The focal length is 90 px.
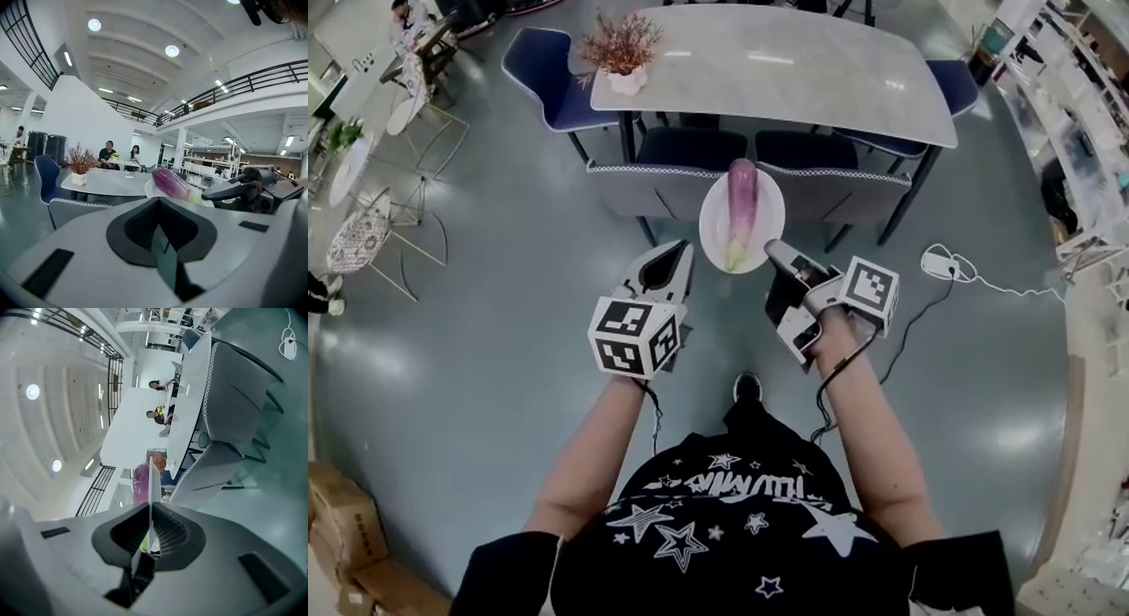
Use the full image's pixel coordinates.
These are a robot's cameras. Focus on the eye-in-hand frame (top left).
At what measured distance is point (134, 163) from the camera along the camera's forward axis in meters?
2.009

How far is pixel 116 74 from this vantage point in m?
5.085

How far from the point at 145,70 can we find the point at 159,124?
3.796m

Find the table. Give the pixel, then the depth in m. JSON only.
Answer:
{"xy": [110, 180], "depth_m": 0.795}

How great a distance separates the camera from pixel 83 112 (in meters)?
2.855

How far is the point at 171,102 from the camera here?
23.200 ft

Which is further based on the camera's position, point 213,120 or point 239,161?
point 213,120

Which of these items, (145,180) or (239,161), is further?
(239,161)

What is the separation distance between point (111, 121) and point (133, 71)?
14.959 feet

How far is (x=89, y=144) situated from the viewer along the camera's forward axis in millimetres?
3050

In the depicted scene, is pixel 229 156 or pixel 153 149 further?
pixel 153 149

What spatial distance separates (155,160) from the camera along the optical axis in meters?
6.842

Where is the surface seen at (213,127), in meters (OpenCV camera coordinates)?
(2.757, -1.241, 3.652)

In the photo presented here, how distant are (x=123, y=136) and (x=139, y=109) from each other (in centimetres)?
272.9

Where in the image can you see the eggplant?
(170, 181)

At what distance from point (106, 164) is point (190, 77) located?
5.813 m

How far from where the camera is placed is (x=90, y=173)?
31.87 inches

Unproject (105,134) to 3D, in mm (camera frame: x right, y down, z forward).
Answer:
(-1890, -784, 3288)

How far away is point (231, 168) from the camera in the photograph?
1.782 meters
